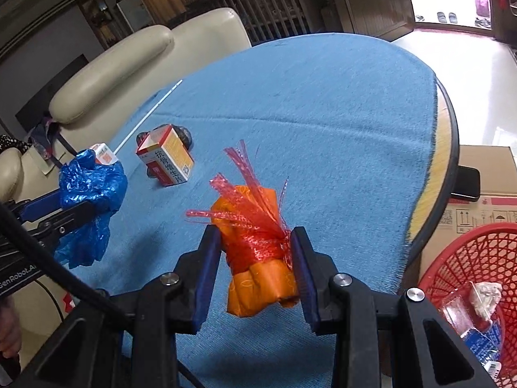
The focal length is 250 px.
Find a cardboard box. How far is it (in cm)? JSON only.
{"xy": [161, 149], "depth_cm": 33.8}
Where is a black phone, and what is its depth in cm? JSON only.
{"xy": [463, 191], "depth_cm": 33.2}
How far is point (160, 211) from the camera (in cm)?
35.4
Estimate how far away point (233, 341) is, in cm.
18.1
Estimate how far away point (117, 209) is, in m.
0.20
